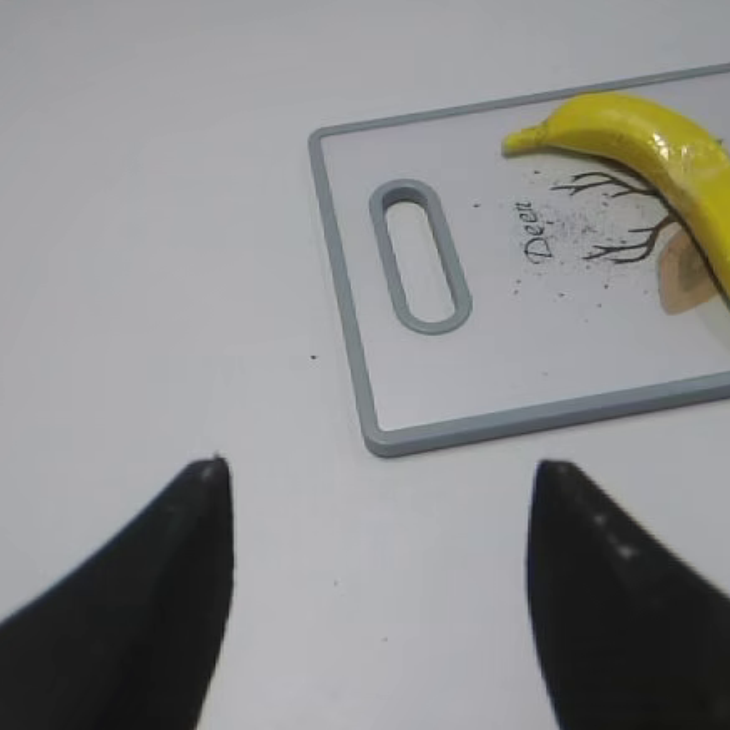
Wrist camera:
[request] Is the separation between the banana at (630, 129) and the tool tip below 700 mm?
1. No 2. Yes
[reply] 2
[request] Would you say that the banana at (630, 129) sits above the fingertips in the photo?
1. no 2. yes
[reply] 2
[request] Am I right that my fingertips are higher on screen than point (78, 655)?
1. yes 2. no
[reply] 1
